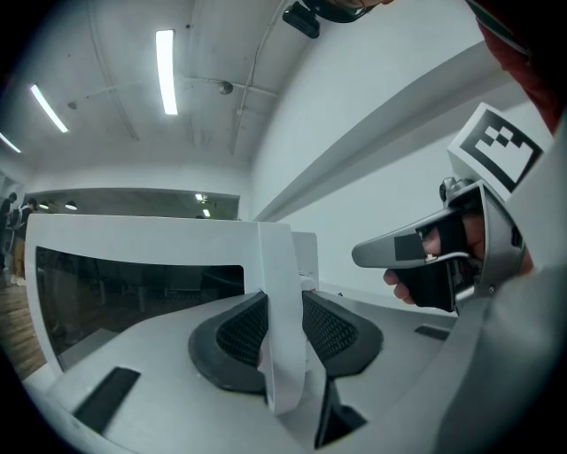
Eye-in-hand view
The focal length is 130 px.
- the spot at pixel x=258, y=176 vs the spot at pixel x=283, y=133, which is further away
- My answer is the spot at pixel x=258, y=176.
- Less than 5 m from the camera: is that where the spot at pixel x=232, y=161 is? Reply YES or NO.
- YES
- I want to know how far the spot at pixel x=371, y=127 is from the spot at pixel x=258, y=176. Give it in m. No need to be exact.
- About 1.80 m apart.
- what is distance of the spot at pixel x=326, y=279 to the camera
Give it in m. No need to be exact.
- I'd say 0.82 m.
